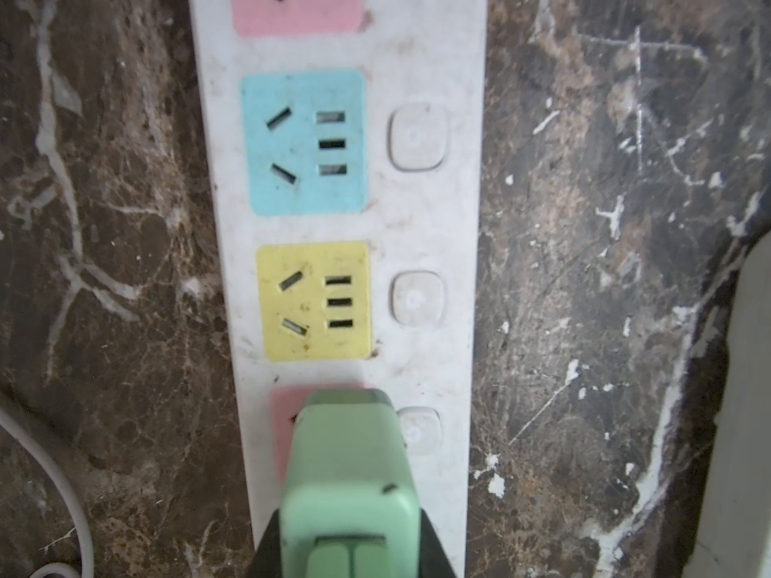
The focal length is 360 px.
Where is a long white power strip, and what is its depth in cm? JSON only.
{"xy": [343, 88], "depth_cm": 9.7}
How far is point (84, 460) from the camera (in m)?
0.157
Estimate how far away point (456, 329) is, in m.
0.112
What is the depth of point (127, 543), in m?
0.167
